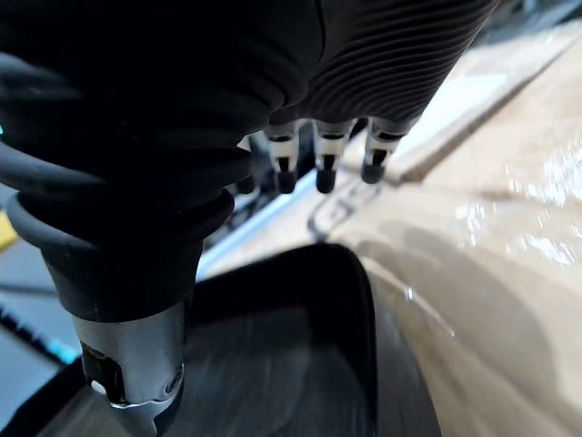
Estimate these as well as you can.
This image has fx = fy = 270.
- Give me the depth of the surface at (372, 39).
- 6.4 centimetres.
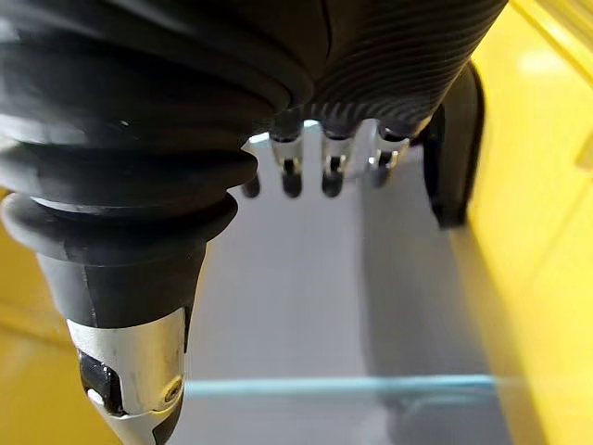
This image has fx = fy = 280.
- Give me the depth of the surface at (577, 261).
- 17.7 centimetres.
